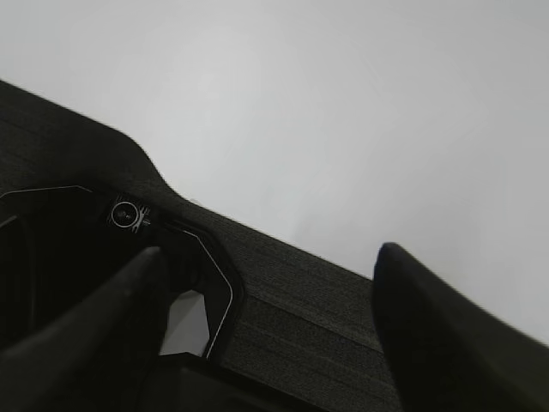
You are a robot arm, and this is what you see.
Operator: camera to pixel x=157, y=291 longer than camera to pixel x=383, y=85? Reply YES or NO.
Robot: NO
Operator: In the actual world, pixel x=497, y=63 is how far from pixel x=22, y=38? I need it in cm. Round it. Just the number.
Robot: 31
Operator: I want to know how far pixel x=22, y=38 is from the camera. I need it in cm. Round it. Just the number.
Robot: 28
